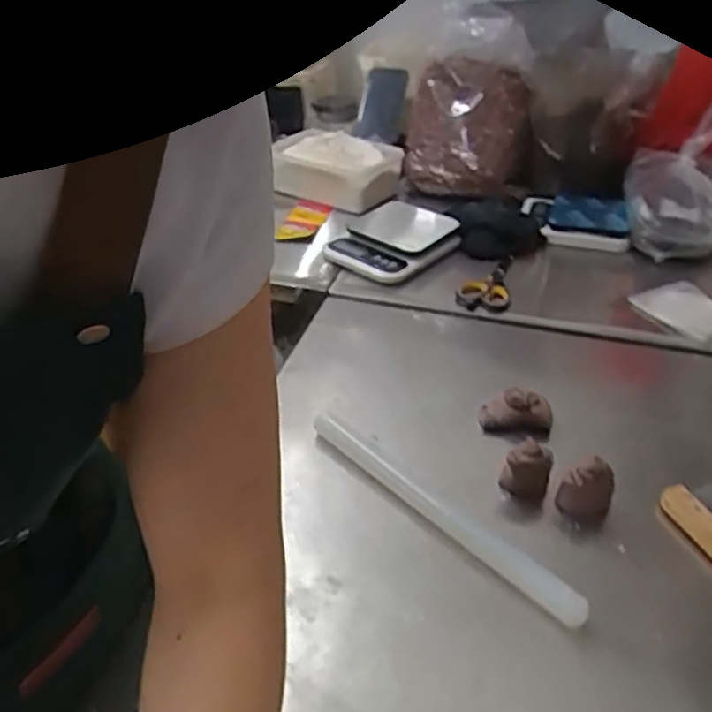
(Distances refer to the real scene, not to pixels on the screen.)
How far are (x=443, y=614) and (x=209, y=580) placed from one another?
304 mm

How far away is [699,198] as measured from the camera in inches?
41.41

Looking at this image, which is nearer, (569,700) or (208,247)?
(208,247)

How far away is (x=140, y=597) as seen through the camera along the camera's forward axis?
0.55 metres

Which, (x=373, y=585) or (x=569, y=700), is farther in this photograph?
(x=373, y=585)

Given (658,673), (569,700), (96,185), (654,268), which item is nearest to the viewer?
(96,185)

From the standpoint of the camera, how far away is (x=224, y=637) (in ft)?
1.09

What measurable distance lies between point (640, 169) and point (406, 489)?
71.2cm

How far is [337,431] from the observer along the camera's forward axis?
2.391 ft

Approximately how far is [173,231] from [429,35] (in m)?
1.12

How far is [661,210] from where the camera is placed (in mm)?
1054

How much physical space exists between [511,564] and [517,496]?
3.94 inches

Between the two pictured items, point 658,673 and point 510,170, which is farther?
point 510,170

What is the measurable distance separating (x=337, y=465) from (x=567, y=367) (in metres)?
0.60

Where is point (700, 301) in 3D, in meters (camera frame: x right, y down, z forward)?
(0.472, -0.075, 0.942)

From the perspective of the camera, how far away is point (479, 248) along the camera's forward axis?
108.3 centimetres

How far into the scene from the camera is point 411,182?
1.23 m

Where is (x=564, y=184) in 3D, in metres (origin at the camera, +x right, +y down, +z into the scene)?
(0.371, -0.307, 1.225)

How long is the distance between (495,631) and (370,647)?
10.4 cm

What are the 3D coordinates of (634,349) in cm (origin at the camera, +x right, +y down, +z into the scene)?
(40.7, -1.0, 100.3)

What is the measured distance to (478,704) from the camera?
0.52 meters

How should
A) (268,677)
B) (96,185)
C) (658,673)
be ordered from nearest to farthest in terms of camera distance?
(96,185) < (268,677) < (658,673)

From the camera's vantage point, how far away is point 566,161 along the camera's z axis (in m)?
1.16
